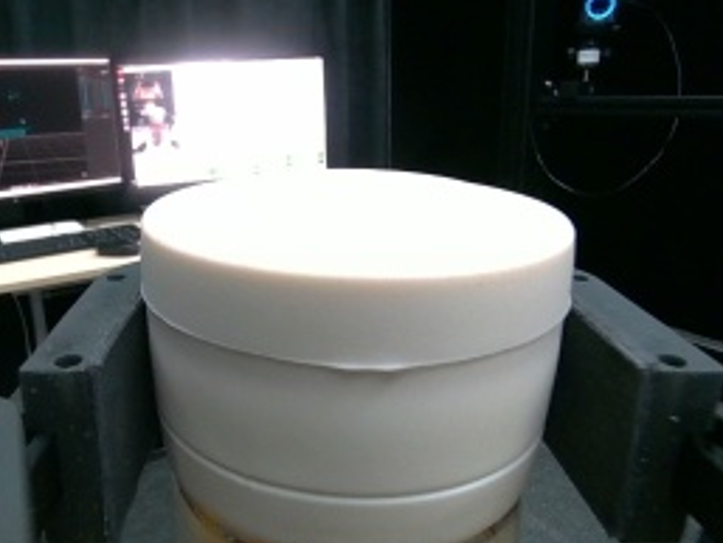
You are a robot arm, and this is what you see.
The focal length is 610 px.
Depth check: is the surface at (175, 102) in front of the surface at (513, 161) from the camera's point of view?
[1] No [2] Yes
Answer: [1] No
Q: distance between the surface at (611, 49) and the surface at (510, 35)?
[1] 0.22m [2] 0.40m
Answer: [1] 0.22m
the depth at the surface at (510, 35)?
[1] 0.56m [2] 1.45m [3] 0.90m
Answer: [2] 1.45m
